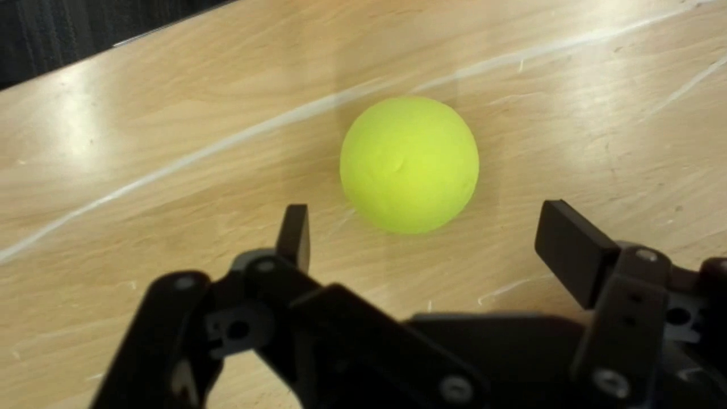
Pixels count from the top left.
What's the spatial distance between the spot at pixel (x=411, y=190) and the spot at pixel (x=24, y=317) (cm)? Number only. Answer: 22.5
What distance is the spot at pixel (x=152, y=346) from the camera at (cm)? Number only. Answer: 8.4
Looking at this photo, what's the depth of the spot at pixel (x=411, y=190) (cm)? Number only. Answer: 16.4
